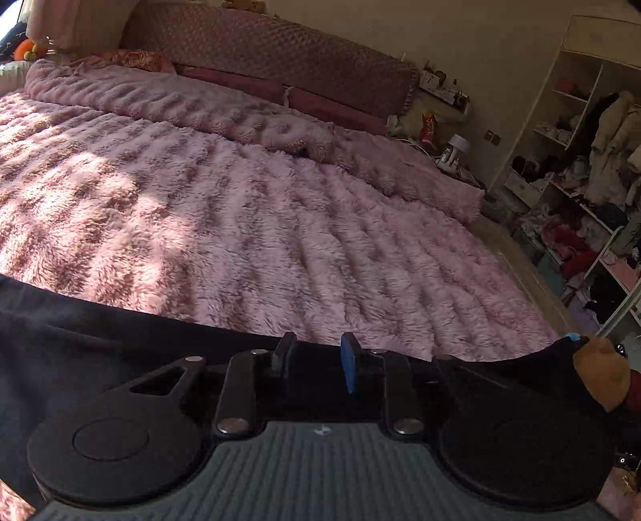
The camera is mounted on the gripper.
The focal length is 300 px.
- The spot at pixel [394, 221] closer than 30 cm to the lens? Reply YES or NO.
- NO.
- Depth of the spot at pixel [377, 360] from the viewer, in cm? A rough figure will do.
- 10 cm.
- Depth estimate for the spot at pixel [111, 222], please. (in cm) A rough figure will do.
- 29 cm.
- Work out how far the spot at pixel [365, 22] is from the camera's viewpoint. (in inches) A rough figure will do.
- 59 in.
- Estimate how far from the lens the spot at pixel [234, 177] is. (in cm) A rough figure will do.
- 48 cm.
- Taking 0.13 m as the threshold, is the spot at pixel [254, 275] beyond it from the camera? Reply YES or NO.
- YES.
